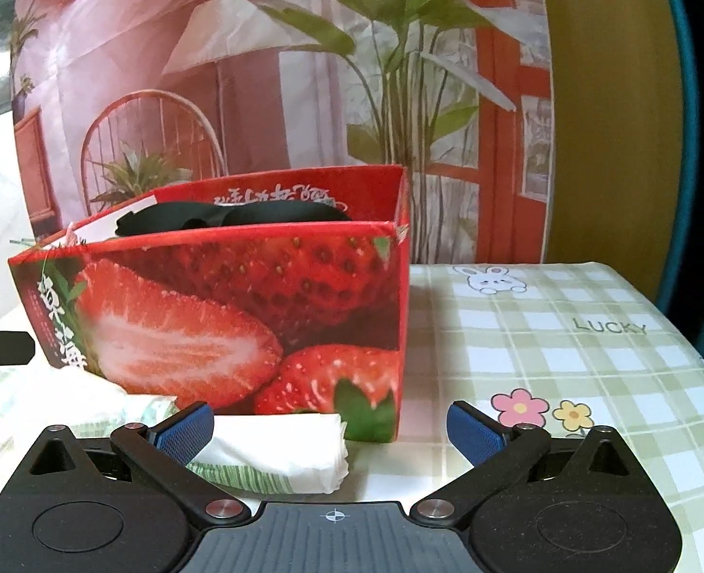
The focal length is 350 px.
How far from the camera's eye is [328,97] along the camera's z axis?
0.476 m

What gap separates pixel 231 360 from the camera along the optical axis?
7.33 inches

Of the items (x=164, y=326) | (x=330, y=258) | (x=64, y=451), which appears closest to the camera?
(x=64, y=451)

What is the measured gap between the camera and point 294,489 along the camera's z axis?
15.1 centimetres

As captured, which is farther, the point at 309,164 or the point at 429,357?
the point at 309,164

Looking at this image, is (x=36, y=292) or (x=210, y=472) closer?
(x=210, y=472)

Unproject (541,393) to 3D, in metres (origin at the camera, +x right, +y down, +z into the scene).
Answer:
(0.138, 0.073, 0.224)

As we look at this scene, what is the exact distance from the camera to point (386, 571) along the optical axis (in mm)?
40

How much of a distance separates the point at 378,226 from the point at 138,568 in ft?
0.440

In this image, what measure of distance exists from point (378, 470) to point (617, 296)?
360mm

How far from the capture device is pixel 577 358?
9.96 inches

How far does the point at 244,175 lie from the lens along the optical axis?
375 millimetres

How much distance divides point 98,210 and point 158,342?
692 mm

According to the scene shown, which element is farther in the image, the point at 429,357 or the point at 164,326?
the point at 429,357

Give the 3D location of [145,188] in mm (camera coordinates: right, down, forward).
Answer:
(-402, -202, 609)

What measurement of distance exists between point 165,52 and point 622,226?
2.684 ft

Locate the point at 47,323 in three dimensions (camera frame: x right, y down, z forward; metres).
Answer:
(-0.242, 0.023, 0.210)

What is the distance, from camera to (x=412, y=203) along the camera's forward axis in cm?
51.8

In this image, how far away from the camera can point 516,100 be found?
0.416 metres

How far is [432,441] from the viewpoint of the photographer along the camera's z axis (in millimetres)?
198

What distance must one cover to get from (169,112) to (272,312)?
1.858 ft

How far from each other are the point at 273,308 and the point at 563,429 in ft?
0.636

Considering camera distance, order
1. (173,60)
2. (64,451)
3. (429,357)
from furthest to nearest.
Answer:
(173,60), (429,357), (64,451)
